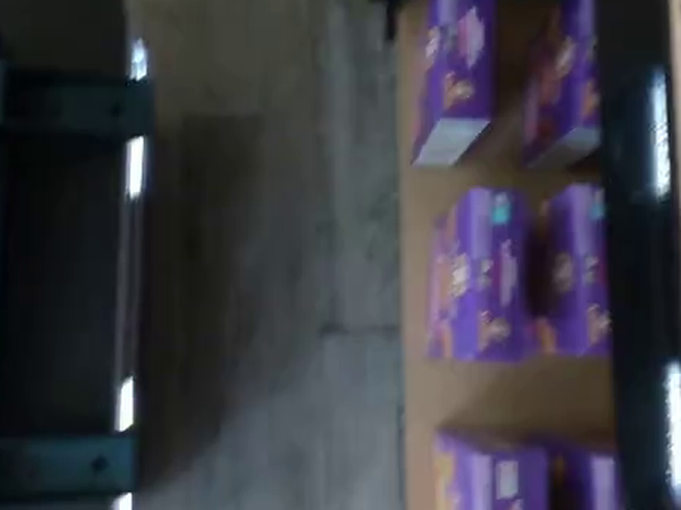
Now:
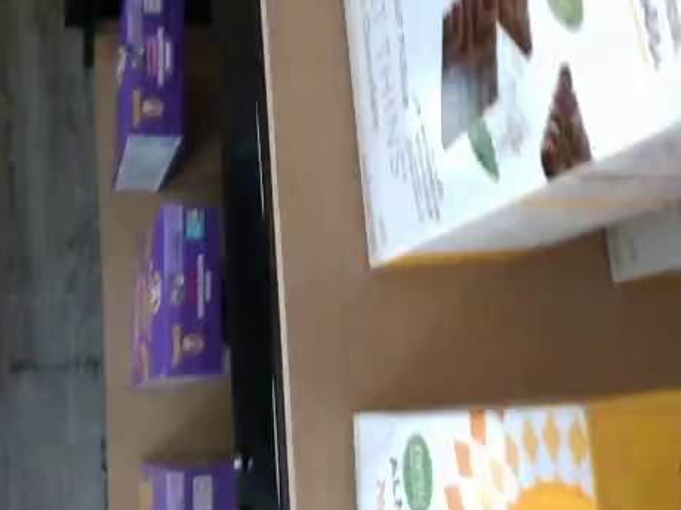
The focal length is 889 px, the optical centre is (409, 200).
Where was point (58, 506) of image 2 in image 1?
[358, 460]
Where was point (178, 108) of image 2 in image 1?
[487, 91]
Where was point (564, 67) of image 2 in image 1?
out of view
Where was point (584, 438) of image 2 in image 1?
out of view
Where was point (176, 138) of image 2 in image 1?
[484, 121]
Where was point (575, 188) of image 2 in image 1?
out of view
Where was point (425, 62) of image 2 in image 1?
out of view
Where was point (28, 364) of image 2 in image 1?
[333, 328]
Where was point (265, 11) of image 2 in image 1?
[680, 48]
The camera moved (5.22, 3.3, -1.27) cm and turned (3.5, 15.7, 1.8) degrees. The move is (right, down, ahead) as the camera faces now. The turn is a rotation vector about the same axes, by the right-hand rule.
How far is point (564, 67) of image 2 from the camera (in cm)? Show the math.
Match in image 1: out of view, so can't triangulate
Depth ≈ 18.1 cm
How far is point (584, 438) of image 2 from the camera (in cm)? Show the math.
Match in image 1: out of view, so can't triangulate
Depth ≈ 15.6 cm
